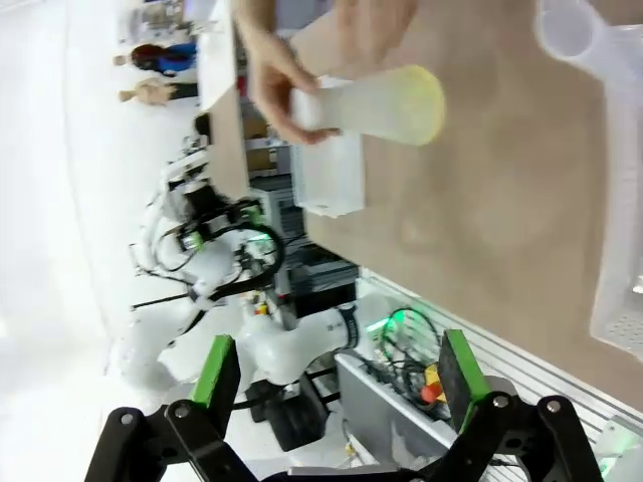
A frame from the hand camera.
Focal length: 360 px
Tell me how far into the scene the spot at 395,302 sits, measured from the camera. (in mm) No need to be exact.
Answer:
The depth of the spot at 395,302 is 969 mm.
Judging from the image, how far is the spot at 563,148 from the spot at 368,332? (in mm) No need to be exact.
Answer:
Between the spot at 563,148 and the spot at 368,332, the distance is 709 mm.
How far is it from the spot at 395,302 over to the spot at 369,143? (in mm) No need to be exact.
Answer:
The vector from the spot at 395,302 to the spot at 369,143 has a length of 459 mm.
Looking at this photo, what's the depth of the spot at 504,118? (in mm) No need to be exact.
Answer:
The estimated depth of the spot at 504,118 from the camera is 411 mm.
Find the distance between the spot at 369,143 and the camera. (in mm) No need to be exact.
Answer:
Along the camera's viewing axis, the spot at 369,143 is 699 mm out.
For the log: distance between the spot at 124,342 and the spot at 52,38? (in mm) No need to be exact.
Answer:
The direct distance between the spot at 124,342 and the spot at 52,38 works out to 4778 mm.
